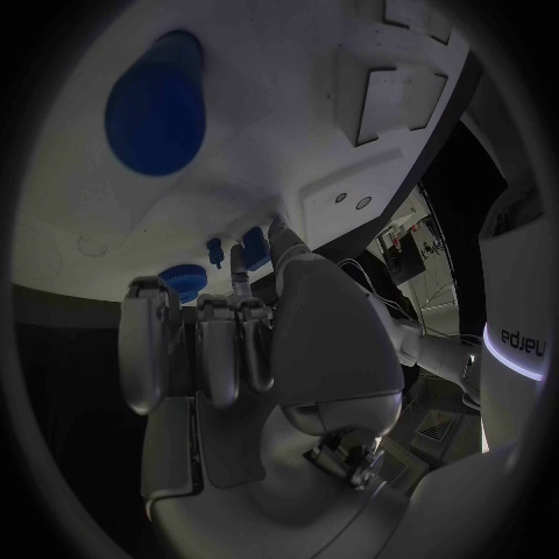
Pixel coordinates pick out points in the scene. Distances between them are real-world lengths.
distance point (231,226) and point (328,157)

That's roughly 9.0 cm.

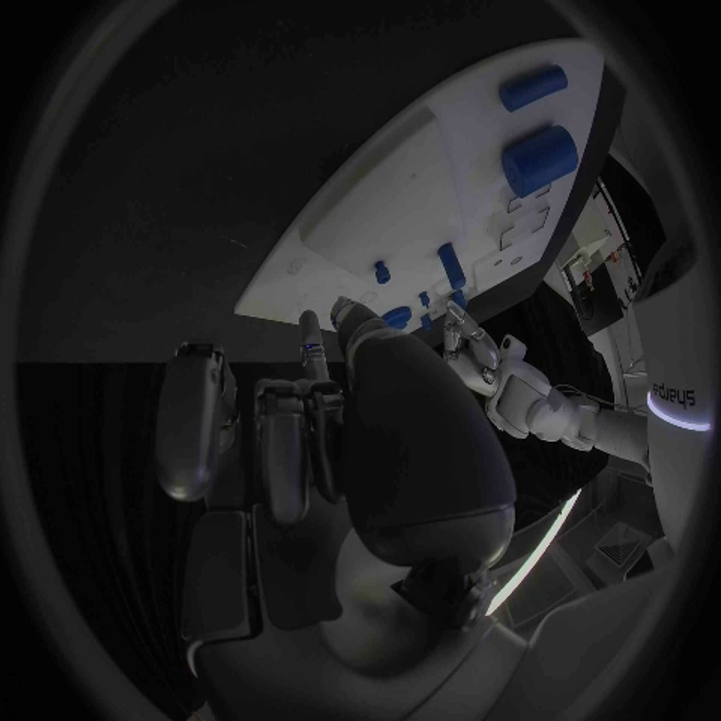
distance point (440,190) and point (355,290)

That's roughly 13.7 cm.

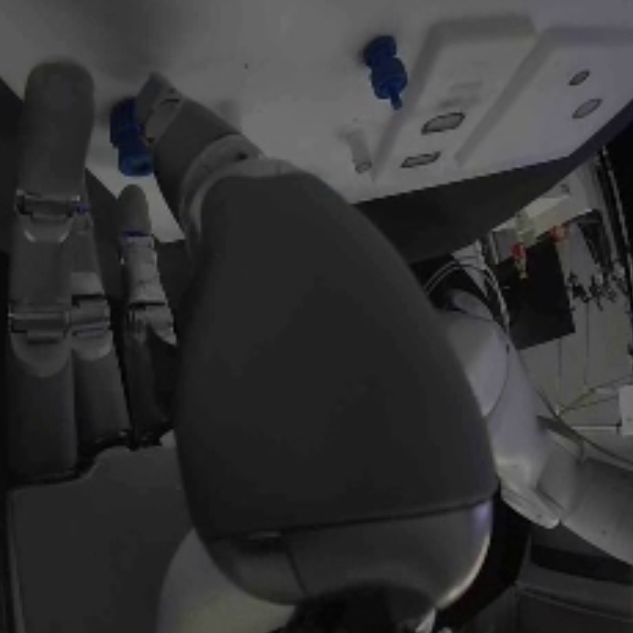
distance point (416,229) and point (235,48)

That's roughly 35.4 cm.

